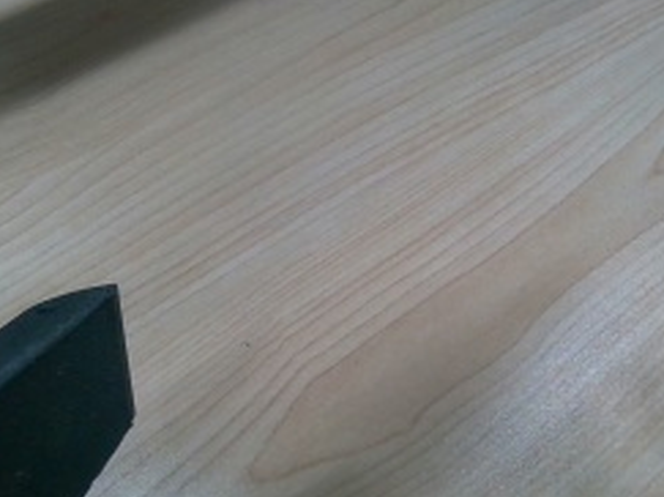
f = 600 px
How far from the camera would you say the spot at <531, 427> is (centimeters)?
About 10.5 cm
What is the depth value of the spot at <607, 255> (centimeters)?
About 12.8 cm
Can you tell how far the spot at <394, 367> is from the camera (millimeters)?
About 118 mm
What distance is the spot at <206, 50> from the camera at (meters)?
About 0.214 m
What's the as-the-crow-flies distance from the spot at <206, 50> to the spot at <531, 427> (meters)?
About 0.169 m
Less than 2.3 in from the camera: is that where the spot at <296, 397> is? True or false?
False
